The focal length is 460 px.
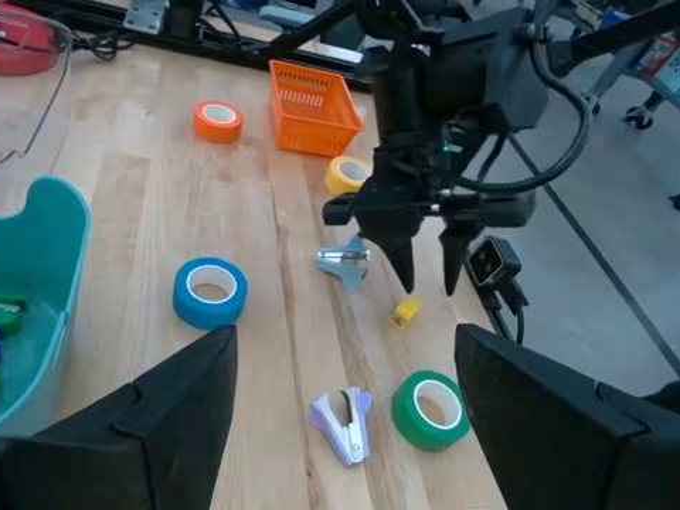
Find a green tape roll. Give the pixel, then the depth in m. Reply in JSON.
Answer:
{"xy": [428, 408], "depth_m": 0.375}

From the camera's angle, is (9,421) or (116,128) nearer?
(9,421)

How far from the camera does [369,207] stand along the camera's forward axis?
371 millimetres

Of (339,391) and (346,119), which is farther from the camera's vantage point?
(346,119)

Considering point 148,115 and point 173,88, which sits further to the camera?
point 173,88

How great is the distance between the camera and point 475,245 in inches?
22.55

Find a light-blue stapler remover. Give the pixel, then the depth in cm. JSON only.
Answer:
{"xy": [343, 265], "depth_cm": 45.8}

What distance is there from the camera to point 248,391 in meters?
0.35

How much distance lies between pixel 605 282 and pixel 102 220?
227.8 centimetres

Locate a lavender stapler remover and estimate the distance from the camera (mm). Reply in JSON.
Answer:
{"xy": [343, 424], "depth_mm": 357}

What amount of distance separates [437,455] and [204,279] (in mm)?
239

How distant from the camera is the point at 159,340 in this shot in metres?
0.35

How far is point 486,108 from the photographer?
1.036ft

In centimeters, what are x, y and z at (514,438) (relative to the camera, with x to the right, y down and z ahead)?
(3.1, 3.3, 8.4)

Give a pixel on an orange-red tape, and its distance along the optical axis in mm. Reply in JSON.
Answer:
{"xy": [220, 122], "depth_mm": 550}

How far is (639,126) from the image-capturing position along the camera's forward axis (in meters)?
3.91

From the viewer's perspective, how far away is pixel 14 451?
0.113 ft

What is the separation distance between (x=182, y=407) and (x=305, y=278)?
1.268 feet

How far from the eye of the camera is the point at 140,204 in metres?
0.45

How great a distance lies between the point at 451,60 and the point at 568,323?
5.951ft

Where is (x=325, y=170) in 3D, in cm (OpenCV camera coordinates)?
(-2.1, -10.9, 59.6)
